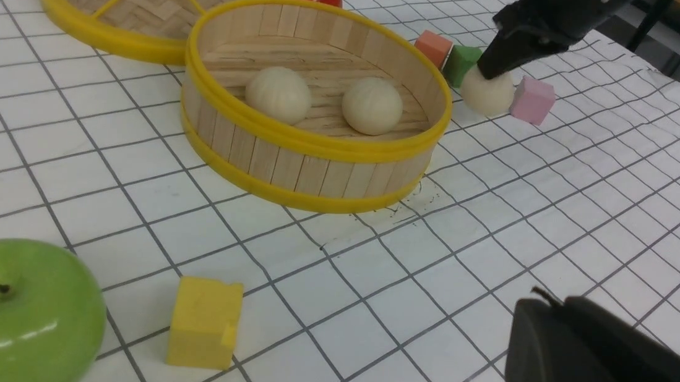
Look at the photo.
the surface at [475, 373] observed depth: 14 inches
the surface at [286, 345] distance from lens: 13 inches
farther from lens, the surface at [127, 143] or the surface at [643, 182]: The surface at [643, 182]
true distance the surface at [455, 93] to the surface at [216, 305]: 17 inches
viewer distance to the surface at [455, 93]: 25 inches
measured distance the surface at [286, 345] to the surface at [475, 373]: 5 inches
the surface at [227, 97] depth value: 15 inches
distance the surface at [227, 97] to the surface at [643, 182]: 18 inches
